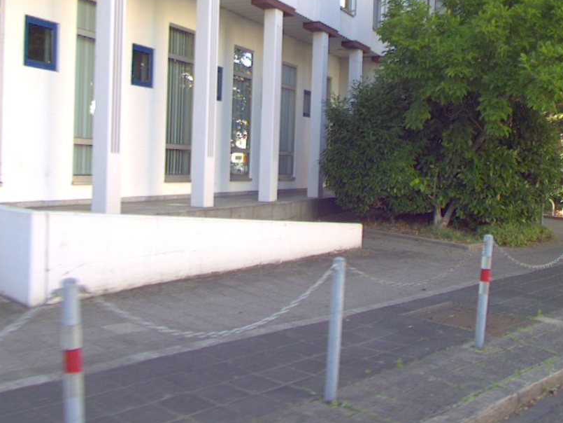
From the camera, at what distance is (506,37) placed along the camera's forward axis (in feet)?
35.7

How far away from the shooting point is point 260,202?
12194 millimetres

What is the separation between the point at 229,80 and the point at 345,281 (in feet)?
22.3

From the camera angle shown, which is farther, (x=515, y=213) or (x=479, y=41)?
(x=515, y=213)

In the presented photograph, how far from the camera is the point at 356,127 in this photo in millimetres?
13031

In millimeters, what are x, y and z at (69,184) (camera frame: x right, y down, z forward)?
(-3092, -381, 9940)

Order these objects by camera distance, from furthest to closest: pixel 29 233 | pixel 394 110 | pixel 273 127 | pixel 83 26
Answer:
1. pixel 273 127
2. pixel 394 110
3. pixel 83 26
4. pixel 29 233

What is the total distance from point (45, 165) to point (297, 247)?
12.0 feet

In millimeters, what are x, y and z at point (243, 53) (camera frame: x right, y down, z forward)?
(-817, -3284, 14854)

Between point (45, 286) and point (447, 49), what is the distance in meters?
7.56

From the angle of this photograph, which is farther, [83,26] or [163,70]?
[163,70]

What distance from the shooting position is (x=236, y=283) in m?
7.63

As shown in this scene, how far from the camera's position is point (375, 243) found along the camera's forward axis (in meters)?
11.9

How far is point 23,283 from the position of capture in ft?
19.5

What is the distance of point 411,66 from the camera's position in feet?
38.5

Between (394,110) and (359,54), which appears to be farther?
(359,54)

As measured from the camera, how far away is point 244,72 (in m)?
14.7

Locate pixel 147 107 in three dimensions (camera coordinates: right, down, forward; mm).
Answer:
(-2263, -1689, 11542)

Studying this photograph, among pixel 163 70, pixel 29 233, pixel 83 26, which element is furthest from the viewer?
pixel 163 70

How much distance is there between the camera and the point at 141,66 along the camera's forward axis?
11905 mm

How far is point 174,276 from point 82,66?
14.3ft

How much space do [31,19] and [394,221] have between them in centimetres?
793

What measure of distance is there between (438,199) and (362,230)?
159 centimetres
